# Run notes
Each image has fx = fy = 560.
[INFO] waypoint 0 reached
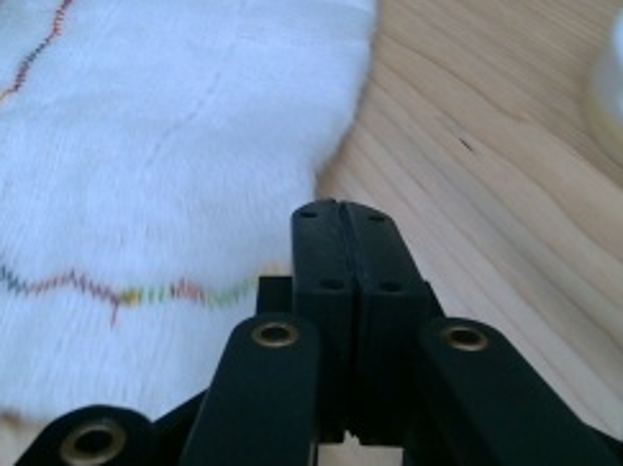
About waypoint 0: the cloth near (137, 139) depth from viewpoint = 15.8 centimetres
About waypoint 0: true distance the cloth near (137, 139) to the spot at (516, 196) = 11.1 centimetres
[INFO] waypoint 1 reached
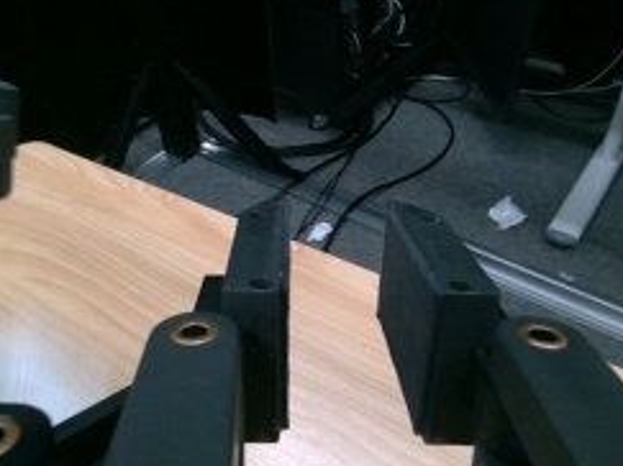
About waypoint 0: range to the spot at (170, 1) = 20.2 centimetres
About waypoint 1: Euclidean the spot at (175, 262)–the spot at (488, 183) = 119.4 centimetres
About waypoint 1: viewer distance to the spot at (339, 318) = 37.0 centimetres
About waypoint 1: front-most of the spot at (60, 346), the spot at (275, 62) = The spot at (60, 346)
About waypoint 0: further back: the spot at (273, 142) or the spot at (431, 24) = The spot at (431, 24)
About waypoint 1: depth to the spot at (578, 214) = 128.8 centimetres
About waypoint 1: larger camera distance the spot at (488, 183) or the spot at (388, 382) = The spot at (488, 183)
